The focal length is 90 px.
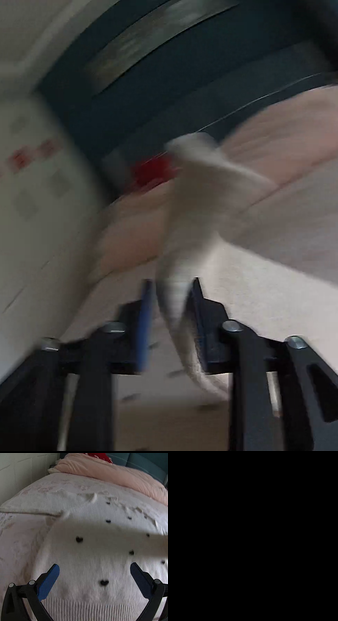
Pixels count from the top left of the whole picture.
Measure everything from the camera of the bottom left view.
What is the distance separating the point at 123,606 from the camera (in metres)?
0.131

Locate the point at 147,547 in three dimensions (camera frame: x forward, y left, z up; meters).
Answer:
(0.252, -0.228, -0.038)

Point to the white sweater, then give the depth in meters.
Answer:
(94, 553), 0.214 meters

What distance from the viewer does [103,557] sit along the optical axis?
0.687 ft

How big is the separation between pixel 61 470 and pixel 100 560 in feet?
2.845

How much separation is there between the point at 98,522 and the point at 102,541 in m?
0.079

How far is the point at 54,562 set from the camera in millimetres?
186

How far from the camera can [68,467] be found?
2.012 feet

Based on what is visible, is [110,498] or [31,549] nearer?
[31,549]

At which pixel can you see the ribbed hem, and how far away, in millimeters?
[94,608], 132 millimeters

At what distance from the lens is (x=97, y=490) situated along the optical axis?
47.0 cm

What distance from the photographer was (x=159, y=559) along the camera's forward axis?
226mm

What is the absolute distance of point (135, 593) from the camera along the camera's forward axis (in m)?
0.150

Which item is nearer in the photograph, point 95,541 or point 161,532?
point 95,541

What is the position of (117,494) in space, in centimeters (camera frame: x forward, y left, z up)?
(49.2, -21.4, 28.2)

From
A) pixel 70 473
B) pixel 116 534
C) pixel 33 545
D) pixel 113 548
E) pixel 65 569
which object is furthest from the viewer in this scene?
pixel 70 473

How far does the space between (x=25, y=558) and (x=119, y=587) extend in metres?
0.233

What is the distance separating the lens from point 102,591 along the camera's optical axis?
154mm

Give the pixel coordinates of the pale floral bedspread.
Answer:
(9, 534)

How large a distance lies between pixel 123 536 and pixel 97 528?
9.0 centimetres
